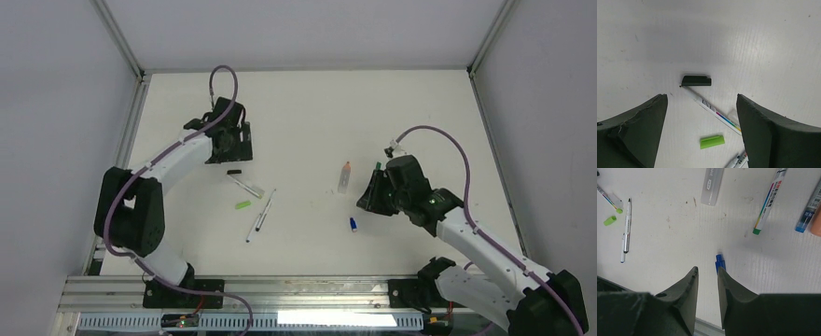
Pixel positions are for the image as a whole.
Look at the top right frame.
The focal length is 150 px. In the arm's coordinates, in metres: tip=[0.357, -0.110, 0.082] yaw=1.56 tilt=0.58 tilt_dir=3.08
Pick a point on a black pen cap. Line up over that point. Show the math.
Black pen cap: pixel (696, 80)
Where the gripper would land: (700, 80)
Gap right in the picture ≈ -0.005 m
Gap up in the picture ≈ 0.000 m
Picture right, in the arm's axes = (cos(yaw), sin(yaw)) = (cos(1.56), sin(1.56)) = (0.011, 1.000)
Picture up, in the arm's axes = (-sin(yaw), cos(yaw)) = (-1.000, 0.011)
Move = gap right × picture right + gap up × picture up = -0.005 × (0.011, 1.000) + 0.000 × (-1.000, 0.011) = (0.000, -0.005) m
Goal = tip + move = (0.357, -0.110) + (0.000, -0.005) = (0.357, -0.115) m
Distance to move = √(0.000² + (-0.005)²) = 0.005 m
Lined up before the move (within 0.02 m)? 0.005 < 0.02, so yes
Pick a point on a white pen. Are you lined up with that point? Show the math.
White pen: pixel (712, 110)
Where the gripper would land: (700, 80)
Gap right in the picture ≈ 0.018 m
Gap up in the picture ≈ -0.047 m
Picture right, in the arm's axes = (cos(yaw), sin(yaw)) = (cos(1.56), sin(1.56)) = (0.011, 1.000)
Picture up, in the arm's axes = (-sin(yaw), cos(yaw)) = (-1.000, 0.011)
Move = gap right × picture right + gap up × picture up = 0.018 × (0.011, 1.000) + (-0.047) × (-1.000, 0.011) = (0.047, 0.017) m
Goal = tip + move = (0.357, -0.110) + (0.047, 0.017) = (0.404, -0.093) m
Distance to move = √(0.047² + 0.017²) = 0.050 m
Lined up (within 0.02 m)? 0.050 ≥ 0.02, so no
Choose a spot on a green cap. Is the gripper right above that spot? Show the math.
Green cap: pixel (712, 142)
Where the gripper would land: (700, 80)
Gap right in the picture ≈ 0.020 m
Gap up in the picture ≈ -0.107 m
Picture right, in the arm's axes = (cos(yaw), sin(yaw)) = (cos(1.56), sin(1.56)) = (0.011, 1.000)
Picture up, in the arm's axes = (-sin(yaw), cos(yaw)) = (-1.000, 0.011)
Move = gap right × picture right + gap up × picture up = 0.020 × (0.011, 1.000) + (-0.107) × (-1.000, 0.011) = (0.107, 0.019) m
Goal = tip + move = (0.357, -0.110) + (0.107, 0.019) = (0.464, -0.091) m
Distance to move = √(0.107² + 0.019²) = 0.109 m
Lined up (within 0.02 m)? 0.109 ≥ 0.02, so no
